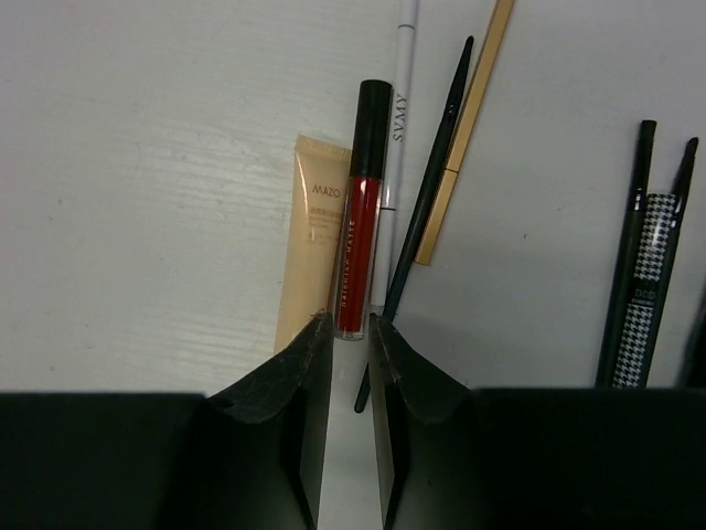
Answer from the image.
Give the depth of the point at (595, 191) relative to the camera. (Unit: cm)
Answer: about 17.7 centimetres
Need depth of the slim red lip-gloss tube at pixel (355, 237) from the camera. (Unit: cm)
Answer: about 17.5 centimetres
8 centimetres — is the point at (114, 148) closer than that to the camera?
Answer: nope
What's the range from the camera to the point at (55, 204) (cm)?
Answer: about 18.9 centimetres
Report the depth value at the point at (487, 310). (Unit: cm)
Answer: about 18.2 centimetres
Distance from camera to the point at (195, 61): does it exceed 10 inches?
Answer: nope
